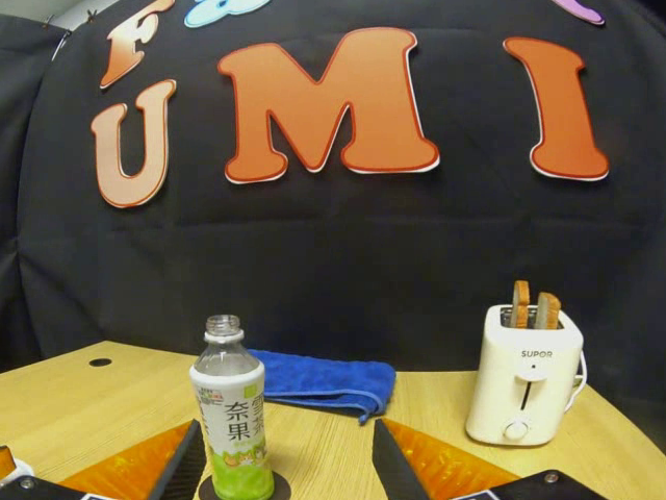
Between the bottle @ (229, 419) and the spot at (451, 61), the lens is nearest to the bottle @ (229, 419).
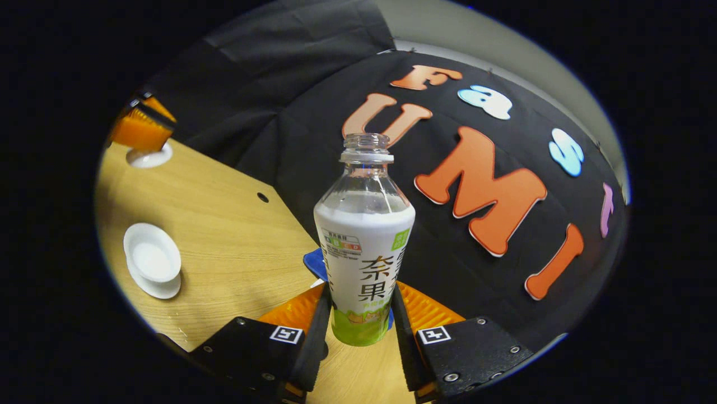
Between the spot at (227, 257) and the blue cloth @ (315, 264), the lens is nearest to the spot at (227, 257).
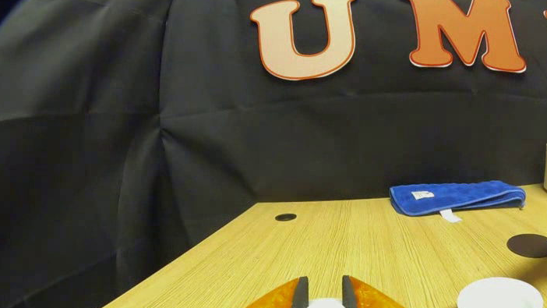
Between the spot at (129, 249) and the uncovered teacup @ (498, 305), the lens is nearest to the uncovered teacup @ (498, 305).
